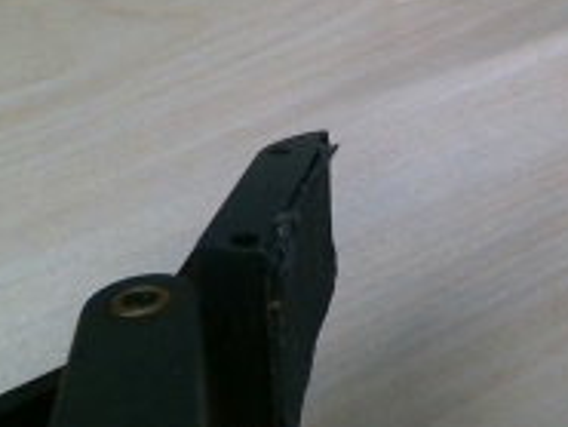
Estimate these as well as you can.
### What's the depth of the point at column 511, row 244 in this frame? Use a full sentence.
In camera coordinates, the point at column 511, row 244 has a depth of 13.6 centimetres.

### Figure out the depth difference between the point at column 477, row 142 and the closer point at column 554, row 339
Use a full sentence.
The difference in camera distance, the point at column 477, row 142 minus the point at column 554, row 339, is 2.2 centimetres.

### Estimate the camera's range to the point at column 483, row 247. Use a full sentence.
The point at column 483, row 247 lies at roughly 13.7 centimetres from the camera.

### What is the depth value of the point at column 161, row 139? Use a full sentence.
Seen from the camera, the point at column 161, row 139 lies at a depth of 15.5 centimetres.

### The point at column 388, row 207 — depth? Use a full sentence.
Judging by eye, the point at column 388, row 207 is 14.3 centimetres from the camera.

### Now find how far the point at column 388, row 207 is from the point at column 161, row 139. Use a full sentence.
Taking depth into account, the point at column 161, row 139 and the point at column 388, row 207 are 5.3 centimetres apart.

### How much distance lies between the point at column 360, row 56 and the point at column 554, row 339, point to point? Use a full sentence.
The real-world distance between the point at column 360, row 56 and the point at column 554, row 339 is approximately 8.1 centimetres.

